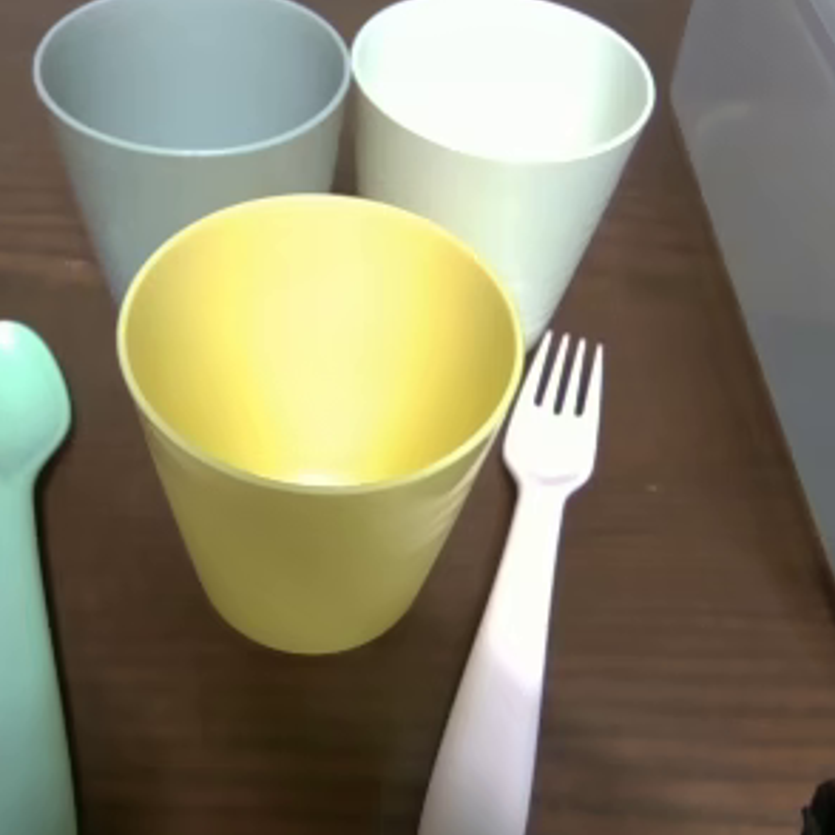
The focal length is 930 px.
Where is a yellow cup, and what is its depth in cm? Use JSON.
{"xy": [322, 322], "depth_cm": 20.8}
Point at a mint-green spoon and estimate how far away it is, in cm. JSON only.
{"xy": [7, 399], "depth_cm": 25.0}
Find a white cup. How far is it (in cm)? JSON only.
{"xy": [504, 103], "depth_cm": 26.0}
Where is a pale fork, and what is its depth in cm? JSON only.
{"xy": [472, 816], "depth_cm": 19.9}
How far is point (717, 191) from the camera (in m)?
0.304
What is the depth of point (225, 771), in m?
0.206
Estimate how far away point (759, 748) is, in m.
0.216
